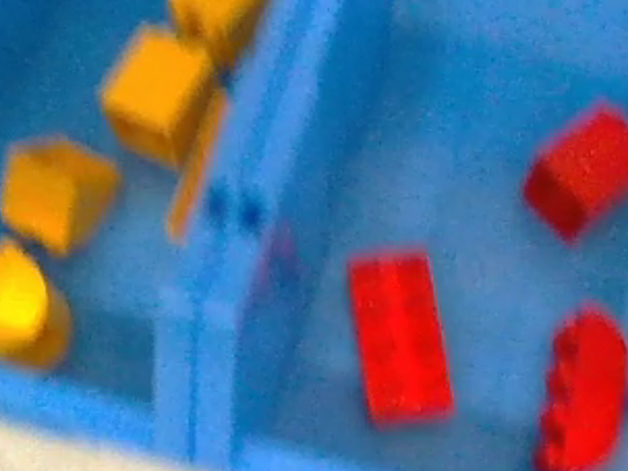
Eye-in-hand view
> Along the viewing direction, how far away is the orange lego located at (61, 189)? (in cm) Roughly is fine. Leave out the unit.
32
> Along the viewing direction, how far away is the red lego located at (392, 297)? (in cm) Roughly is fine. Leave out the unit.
31
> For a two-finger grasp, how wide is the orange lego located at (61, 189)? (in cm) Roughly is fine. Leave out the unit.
4
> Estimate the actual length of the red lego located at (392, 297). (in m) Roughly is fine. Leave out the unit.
0.07
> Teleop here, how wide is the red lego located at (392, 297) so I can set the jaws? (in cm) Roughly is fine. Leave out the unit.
3
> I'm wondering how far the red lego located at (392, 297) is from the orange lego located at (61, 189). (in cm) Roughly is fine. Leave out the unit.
14
